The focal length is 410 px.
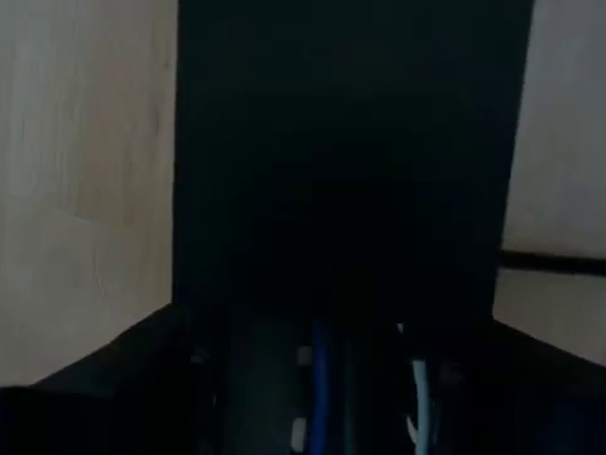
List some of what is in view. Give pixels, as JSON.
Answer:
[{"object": "cables", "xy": [318, 379]}]

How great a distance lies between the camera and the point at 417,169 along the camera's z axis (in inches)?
2.80

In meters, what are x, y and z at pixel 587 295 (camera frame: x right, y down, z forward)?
(0.075, 0.018, 0.112)

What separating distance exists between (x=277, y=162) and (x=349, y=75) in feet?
0.061

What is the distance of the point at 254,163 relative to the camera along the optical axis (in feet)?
0.230

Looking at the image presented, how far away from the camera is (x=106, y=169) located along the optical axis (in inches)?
4.24

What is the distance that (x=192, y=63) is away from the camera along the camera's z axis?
66 millimetres

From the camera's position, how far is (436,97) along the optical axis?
70 millimetres

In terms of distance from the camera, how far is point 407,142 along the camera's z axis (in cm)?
7.0

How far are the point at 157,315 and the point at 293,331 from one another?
0.093 ft

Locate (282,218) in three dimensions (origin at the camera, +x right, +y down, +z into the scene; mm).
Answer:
(-4, -2, 72)

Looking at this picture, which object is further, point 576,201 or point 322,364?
point 576,201

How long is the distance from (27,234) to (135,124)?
0.045 metres

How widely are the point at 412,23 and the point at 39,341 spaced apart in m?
0.127

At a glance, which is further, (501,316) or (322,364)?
(501,316)

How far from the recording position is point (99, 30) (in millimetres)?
102

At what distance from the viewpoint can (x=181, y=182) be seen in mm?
69
